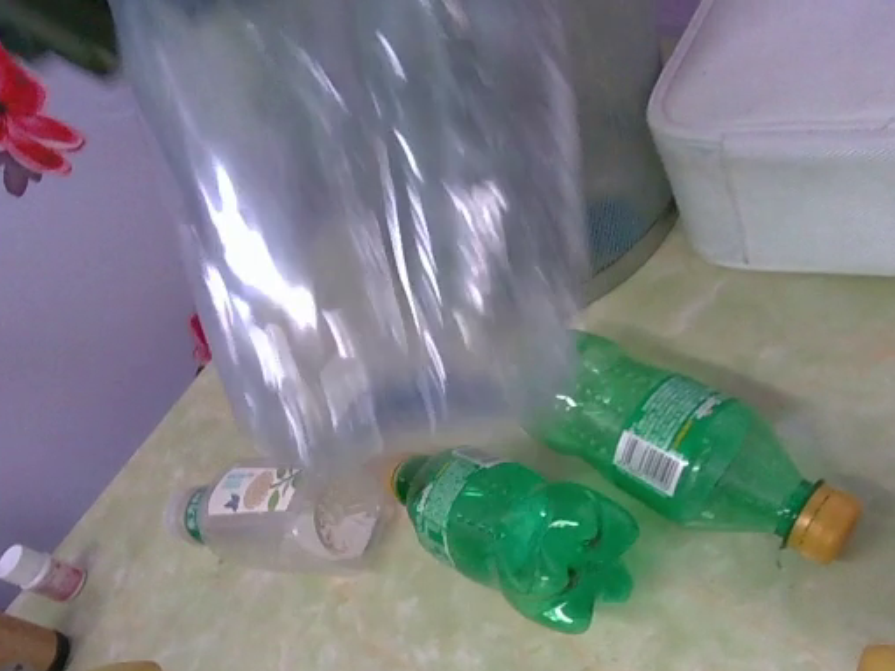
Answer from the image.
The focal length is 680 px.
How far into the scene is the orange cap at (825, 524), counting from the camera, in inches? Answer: 10
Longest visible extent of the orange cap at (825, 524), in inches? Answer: 1
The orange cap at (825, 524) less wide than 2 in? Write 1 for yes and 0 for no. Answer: 1
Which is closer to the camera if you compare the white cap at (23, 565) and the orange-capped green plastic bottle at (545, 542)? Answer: orange-capped green plastic bottle
